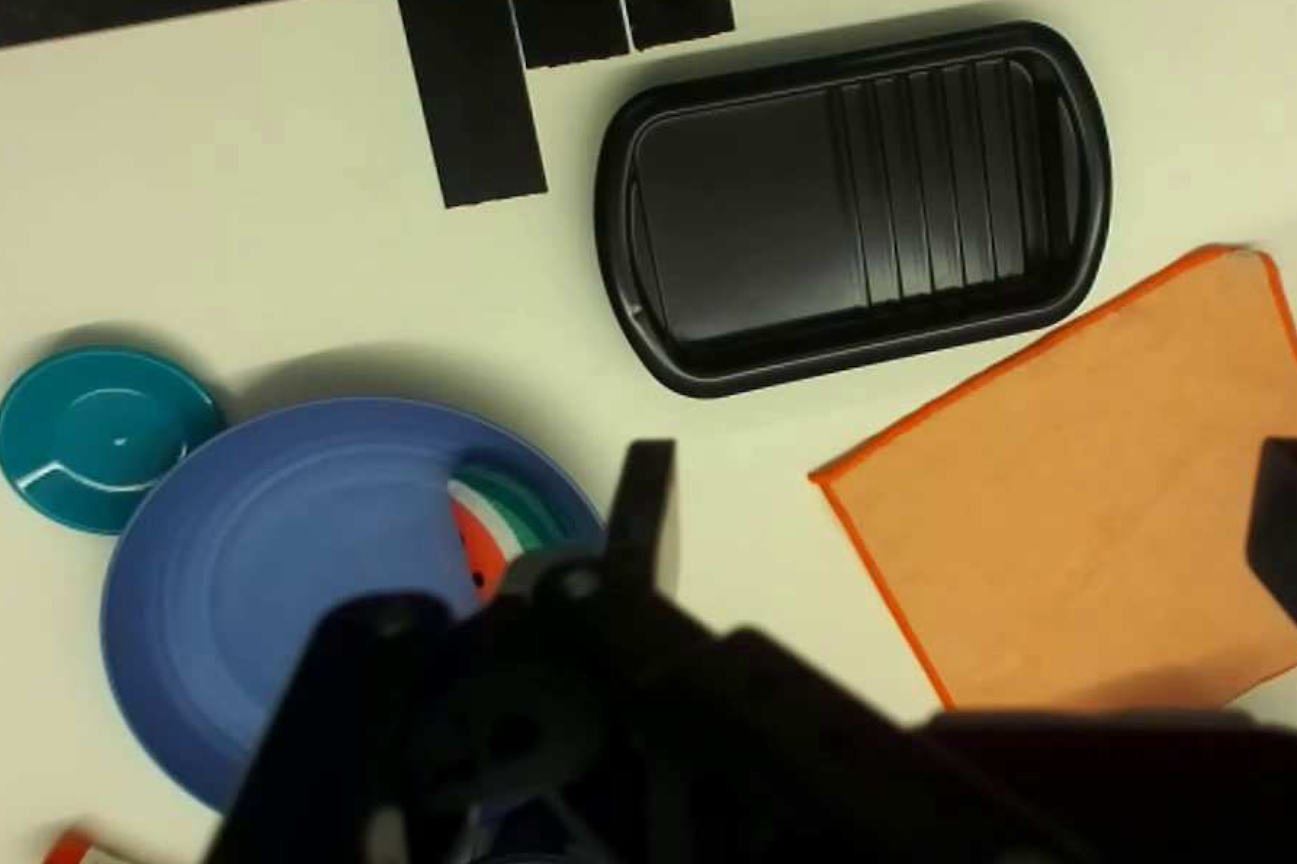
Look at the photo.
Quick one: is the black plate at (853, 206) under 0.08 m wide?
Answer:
No.
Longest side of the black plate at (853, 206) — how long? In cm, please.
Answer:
25.5 cm.
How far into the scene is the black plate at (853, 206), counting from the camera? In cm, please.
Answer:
54.3 cm.
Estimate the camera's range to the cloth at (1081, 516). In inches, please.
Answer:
24.1 in.
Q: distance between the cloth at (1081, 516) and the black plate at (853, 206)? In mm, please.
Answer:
229 mm.
